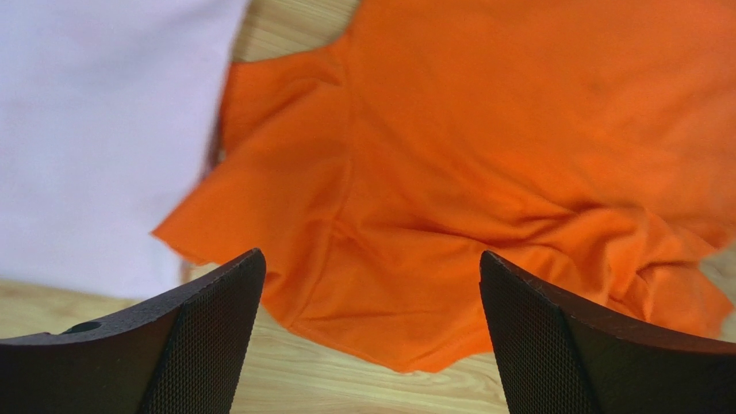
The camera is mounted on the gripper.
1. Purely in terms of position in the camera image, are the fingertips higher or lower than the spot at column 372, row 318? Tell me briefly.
In the camera image, the fingertips appear higher than the spot at column 372, row 318.
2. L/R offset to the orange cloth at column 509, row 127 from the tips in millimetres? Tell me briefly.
111 millimeters right, roughly.
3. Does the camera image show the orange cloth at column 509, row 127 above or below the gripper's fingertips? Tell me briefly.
The orange cloth at column 509, row 127 appears above the gripper's fingertips in the camera image.
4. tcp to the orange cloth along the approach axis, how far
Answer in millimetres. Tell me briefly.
It's 168 millimeters.
